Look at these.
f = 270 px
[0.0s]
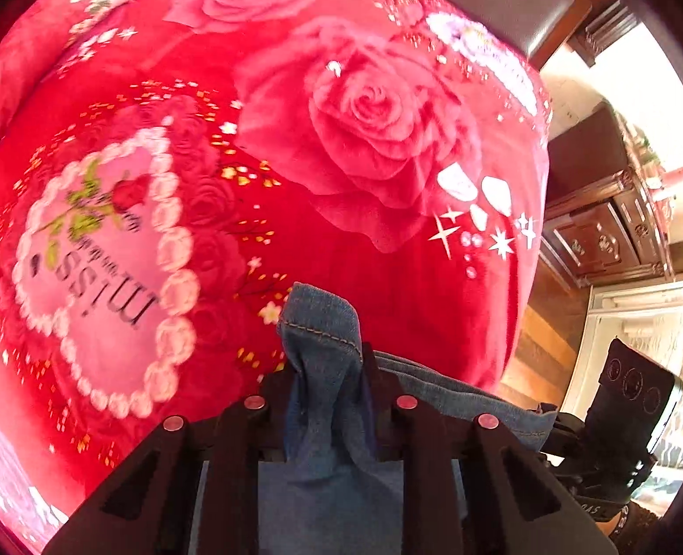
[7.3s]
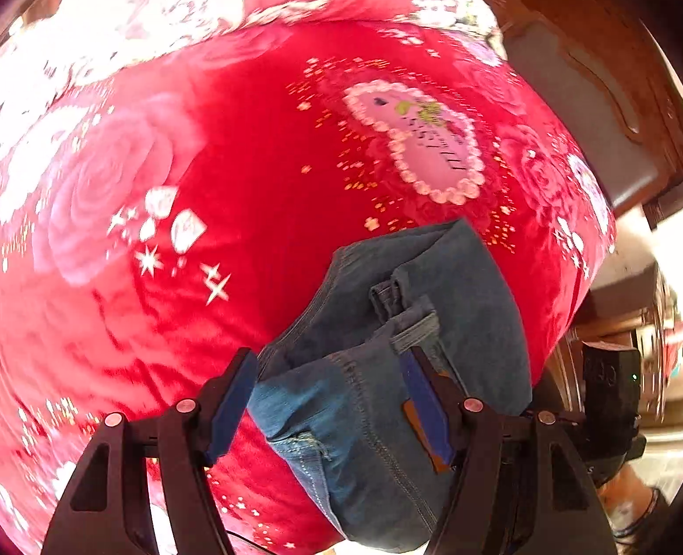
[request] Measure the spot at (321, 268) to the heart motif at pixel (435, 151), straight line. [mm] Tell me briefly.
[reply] My estimate is 226 mm.
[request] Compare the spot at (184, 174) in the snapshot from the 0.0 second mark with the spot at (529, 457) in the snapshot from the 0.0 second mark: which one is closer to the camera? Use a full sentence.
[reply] I'd say the spot at (529, 457) in the snapshot from the 0.0 second mark.
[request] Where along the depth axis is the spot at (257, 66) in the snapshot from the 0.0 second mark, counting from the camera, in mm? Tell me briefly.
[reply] Maybe 189 mm.
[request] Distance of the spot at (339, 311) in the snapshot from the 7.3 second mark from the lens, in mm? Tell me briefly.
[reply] About 215 mm.
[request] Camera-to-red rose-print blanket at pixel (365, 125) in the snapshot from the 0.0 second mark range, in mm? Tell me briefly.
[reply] Approximately 202 mm.
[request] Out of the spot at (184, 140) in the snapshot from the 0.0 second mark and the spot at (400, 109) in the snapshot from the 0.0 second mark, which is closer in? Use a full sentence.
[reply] That's the spot at (184, 140) in the snapshot from the 0.0 second mark.
